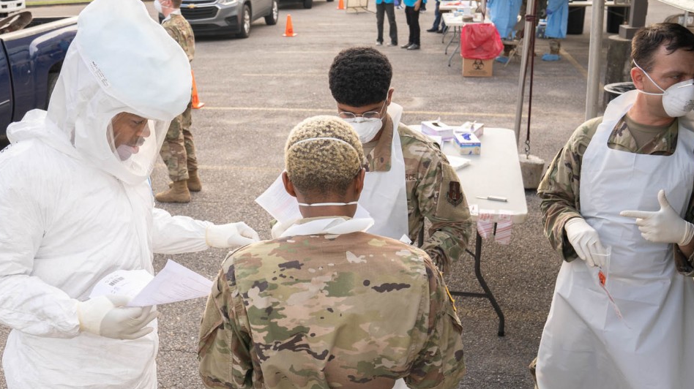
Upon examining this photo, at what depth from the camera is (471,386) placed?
4.31 m

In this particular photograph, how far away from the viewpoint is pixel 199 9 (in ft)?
55.8

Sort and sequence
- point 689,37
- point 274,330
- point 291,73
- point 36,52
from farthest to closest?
point 291,73, point 36,52, point 689,37, point 274,330

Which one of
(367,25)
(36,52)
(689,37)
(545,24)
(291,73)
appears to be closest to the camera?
(689,37)

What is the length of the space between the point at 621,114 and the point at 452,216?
0.79m

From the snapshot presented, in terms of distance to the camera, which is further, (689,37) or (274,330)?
(689,37)

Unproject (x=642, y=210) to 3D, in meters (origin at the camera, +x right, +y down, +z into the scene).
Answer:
(1.15, 0.06, 2.90)

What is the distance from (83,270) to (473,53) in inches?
454

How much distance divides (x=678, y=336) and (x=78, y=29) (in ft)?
8.11

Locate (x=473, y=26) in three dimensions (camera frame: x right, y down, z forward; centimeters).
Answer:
(222, -296, 1302)

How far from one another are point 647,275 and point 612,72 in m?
9.45

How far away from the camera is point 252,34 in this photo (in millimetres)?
19127

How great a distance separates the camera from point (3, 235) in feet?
7.02

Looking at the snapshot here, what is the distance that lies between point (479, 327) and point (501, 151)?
155 centimetres

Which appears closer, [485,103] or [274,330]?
[274,330]

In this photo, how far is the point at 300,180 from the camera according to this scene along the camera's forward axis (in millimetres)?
1883

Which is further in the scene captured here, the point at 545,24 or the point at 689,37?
the point at 545,24

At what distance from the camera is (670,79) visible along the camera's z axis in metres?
2.85

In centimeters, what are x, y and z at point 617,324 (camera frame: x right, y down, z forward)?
(109, 52, 299)

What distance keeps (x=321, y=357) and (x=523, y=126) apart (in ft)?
27.2

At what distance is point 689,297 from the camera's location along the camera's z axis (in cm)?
298

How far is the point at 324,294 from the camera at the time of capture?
6.05ft

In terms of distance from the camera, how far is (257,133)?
31.9ft
